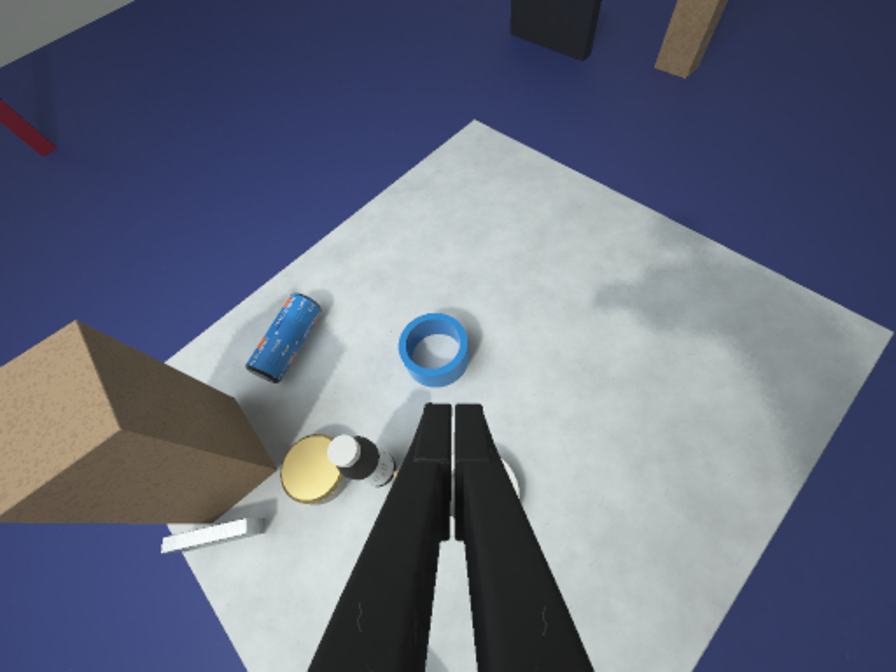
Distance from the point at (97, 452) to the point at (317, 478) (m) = 0.23
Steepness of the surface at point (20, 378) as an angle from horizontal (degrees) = 0
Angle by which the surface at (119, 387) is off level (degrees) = 90
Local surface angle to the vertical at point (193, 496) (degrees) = 0
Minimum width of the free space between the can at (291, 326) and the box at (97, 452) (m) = 0.04
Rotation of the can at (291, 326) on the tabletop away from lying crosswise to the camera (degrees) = 69
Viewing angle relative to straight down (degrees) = 27
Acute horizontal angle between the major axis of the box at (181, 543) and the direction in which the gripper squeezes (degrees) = 13
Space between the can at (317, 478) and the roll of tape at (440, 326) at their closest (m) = 0.13
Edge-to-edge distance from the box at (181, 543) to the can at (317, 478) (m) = 0.05
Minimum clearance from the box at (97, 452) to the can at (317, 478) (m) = 0.02
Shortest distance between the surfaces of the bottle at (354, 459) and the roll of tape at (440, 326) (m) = 0.10
